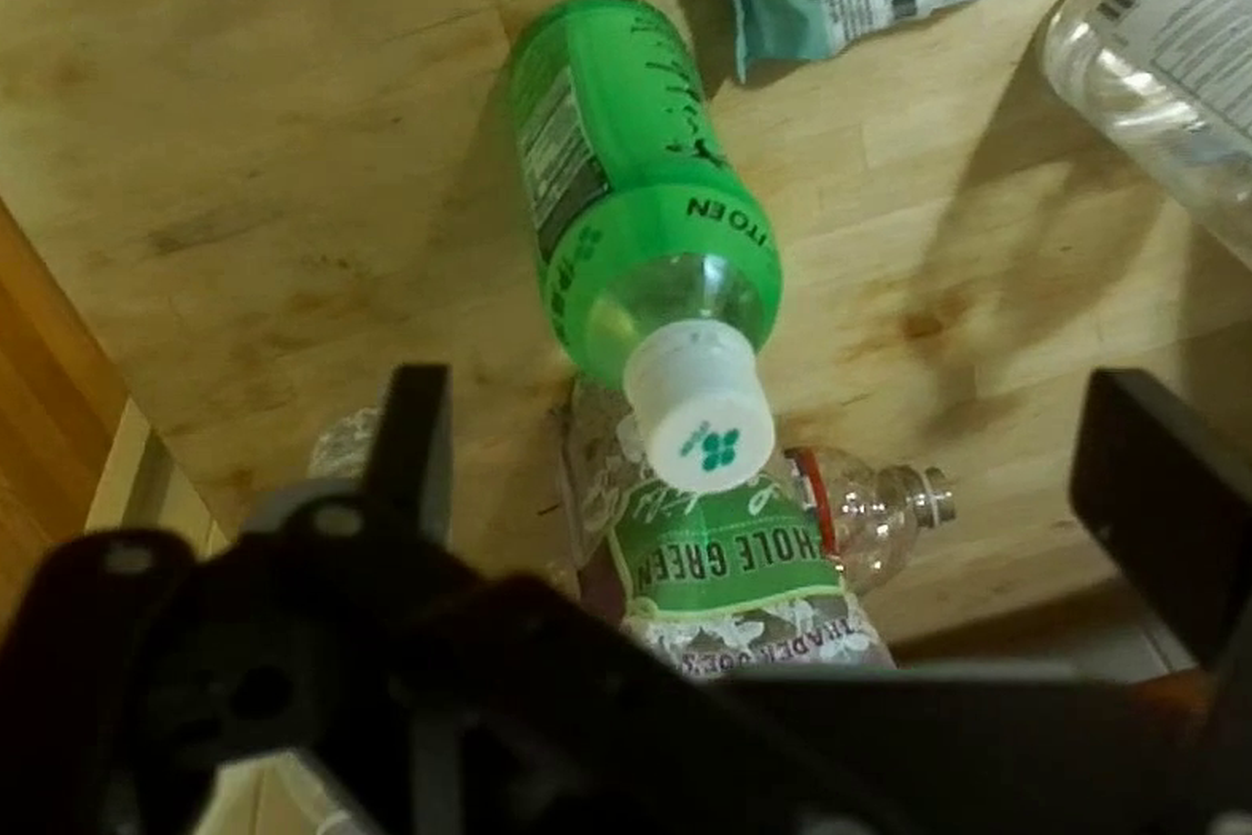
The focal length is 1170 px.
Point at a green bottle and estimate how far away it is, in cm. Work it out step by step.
Location: (660, 272)
Edges: (540, 280), (759, 207)
Apparent span = sqrt((759 - 540)^2 + (280 - 207)^2) = 231 px
True span: about 6.0 cm
Depth = focal length * true span / apparent span = 1170 * 6.0 / 231 = 30.4 cm
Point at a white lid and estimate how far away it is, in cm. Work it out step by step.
Location: (689, 376)
Edges: (676, 324), (721, 489)
Apparent span = sqrt((721 - 676)^2 + (489 - 324)^2) = 171 px
True span: about 3.9 cm
Depth = focal length * true span / apparent span = 1170 * 3.9 / 171 = 26.7 cm
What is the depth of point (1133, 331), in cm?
53.1
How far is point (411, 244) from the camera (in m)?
0.472
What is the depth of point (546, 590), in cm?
9.7
